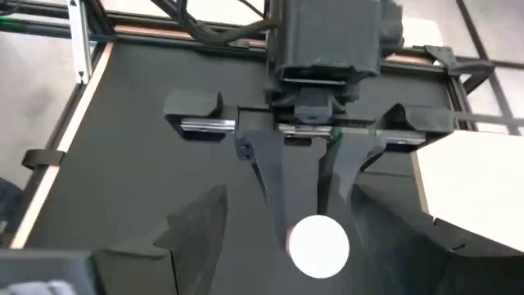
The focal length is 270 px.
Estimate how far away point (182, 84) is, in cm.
50.7
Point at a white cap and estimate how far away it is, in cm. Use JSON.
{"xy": [317, 237], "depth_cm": 11.9}
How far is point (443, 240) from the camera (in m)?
0.061
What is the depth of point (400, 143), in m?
0.194
